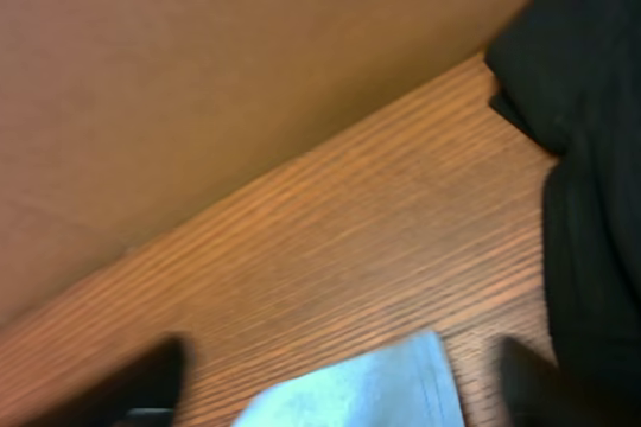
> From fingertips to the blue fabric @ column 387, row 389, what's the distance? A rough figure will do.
14 centimeters
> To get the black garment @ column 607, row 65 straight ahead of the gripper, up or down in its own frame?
Up
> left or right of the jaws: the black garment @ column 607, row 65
Right
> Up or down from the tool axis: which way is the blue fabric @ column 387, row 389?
Down
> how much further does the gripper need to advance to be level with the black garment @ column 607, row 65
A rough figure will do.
17 centimeters
